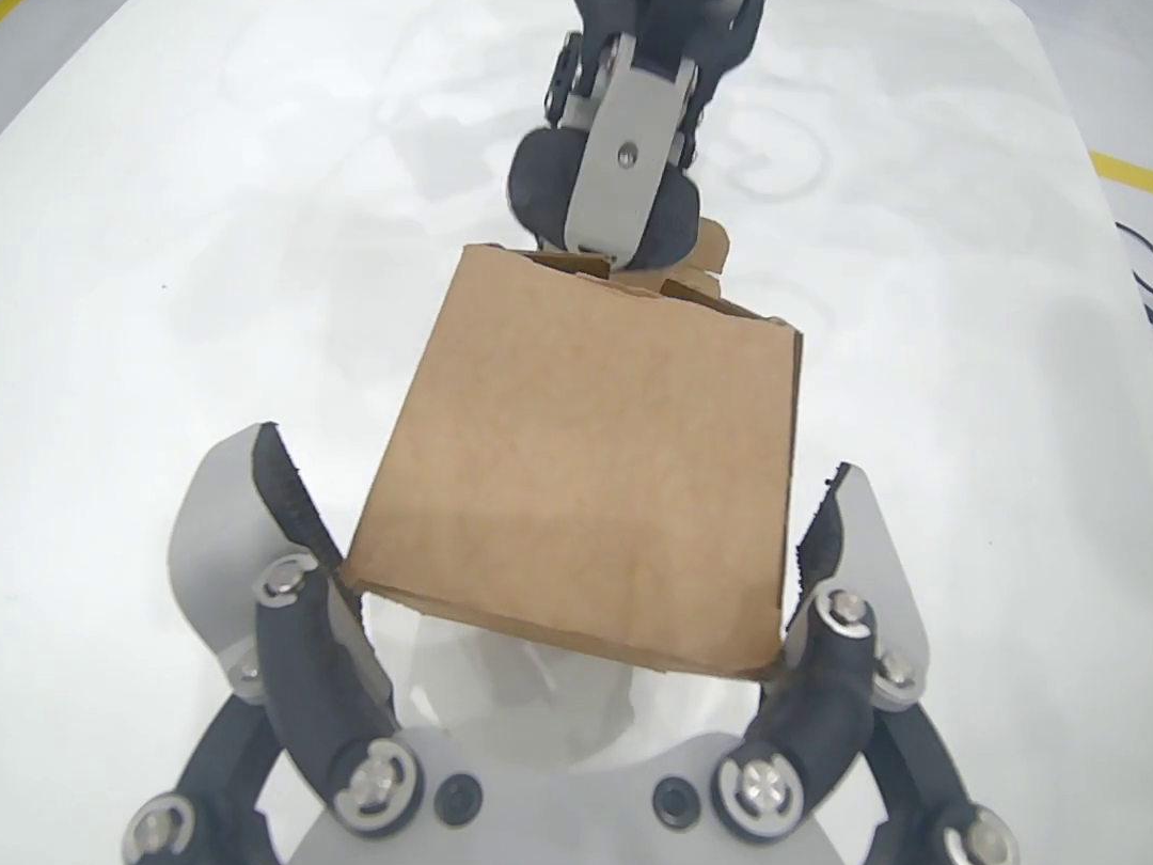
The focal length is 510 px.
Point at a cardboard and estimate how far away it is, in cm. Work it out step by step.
Pixel: (584, 477)
Edge pixels: (403, 408), (787, 505)
Span in pixels = √((787 - 403)² + (505 - 408)²) = 396 px
Actual span ≈ 7.8 cm
Distance from the camera = focal length × actual span / span in pixels = 510 × 7.8 / 396 = 10.0 cm
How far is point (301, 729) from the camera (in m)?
0.062
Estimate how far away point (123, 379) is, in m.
0.182
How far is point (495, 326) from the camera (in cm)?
10.9
